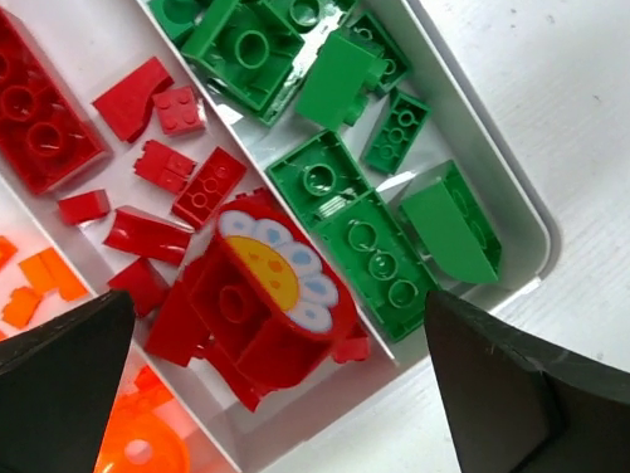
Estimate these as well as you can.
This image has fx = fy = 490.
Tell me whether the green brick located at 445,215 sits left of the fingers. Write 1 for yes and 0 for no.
0

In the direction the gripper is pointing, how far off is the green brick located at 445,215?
50 millimeters

